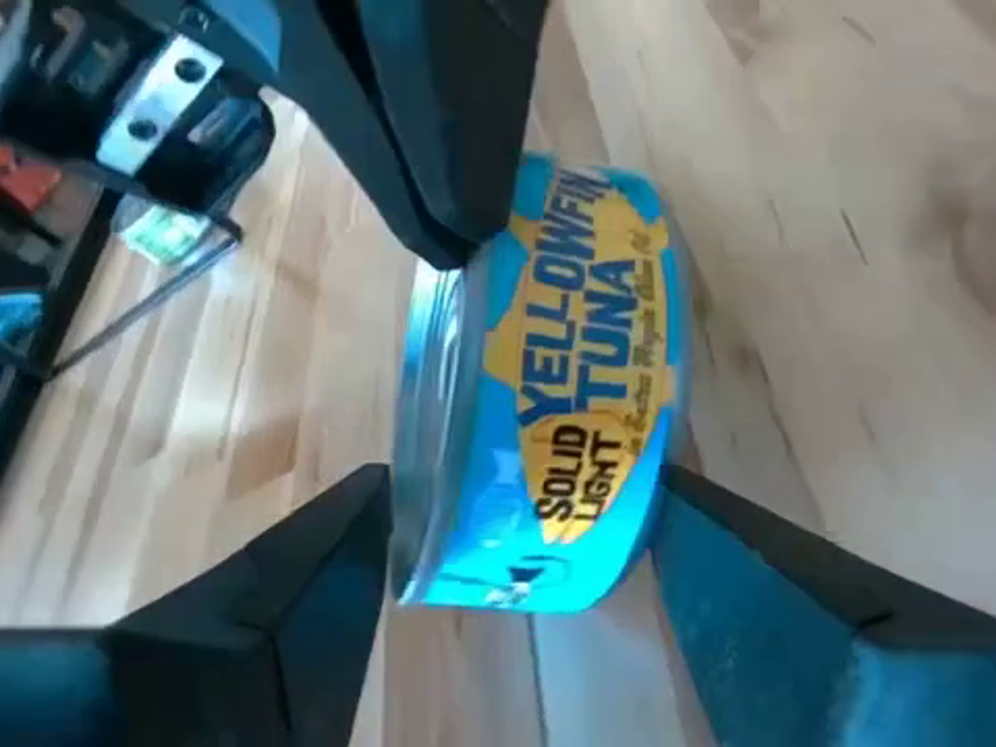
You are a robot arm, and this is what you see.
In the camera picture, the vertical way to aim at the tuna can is up.
